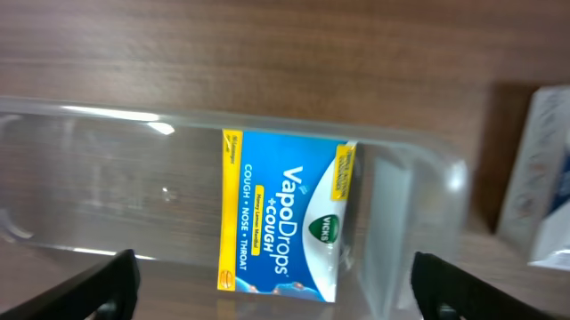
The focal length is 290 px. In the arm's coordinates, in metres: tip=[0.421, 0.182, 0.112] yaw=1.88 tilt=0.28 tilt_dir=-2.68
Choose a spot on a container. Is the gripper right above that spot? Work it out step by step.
Container: pixel (111, 169)
Going straight down, the gripper lands at: (290, 180)
Error right in the picture ≈ -0.138 m
Error up in the picture ≈ 0.005 m
Picture right, in the arm's axes = (cos(yaw), sin(yaw)) = (cos(1.88), sin(1.88)) = (-0.304, 0.953)
Picture up, in the arm's axes = (-sin(yaw), cos(yaw)) = (-0.953, -0.304)
Move = error right × picture right + error up × picture up = -0.138 × (-0.304, 0.953) + 0.005 × (-0.953, -0.304) = (0.037, -0.133) m
New position = tip + move = (0.421, 0.182) + (0.037, -0.133) = (0.458, 0.049) m
Distance to move = √(0.037² + (-0.133)²) = 0.138 m
Lined up (within 0.02 m)? 0.138 ≥ 0.02, so no
